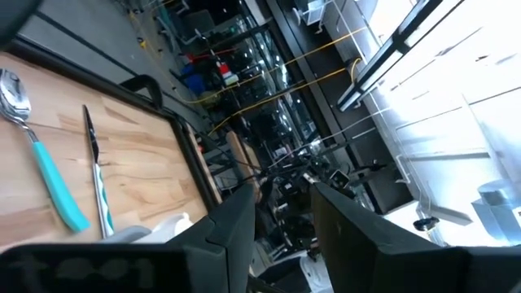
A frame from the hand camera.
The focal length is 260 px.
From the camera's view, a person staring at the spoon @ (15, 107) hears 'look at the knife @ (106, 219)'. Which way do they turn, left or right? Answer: Right
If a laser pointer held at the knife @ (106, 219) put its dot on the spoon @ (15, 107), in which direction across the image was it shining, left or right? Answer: Left
